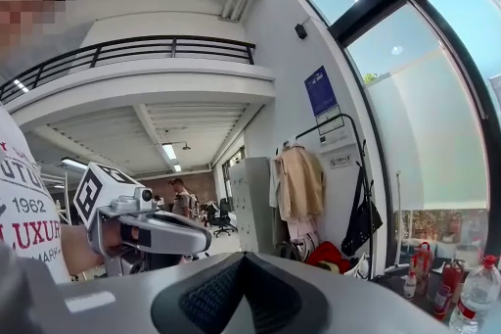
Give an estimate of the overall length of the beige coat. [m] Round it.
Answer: 0.7
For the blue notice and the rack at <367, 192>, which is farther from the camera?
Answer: blue notice
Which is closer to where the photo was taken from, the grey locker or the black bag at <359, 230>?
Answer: black bag
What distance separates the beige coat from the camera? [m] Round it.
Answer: 1.4
